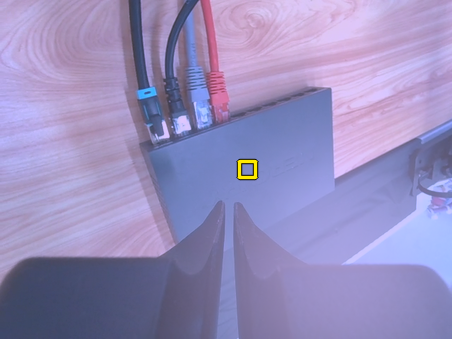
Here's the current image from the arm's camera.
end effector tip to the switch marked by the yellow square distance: 0.064 m
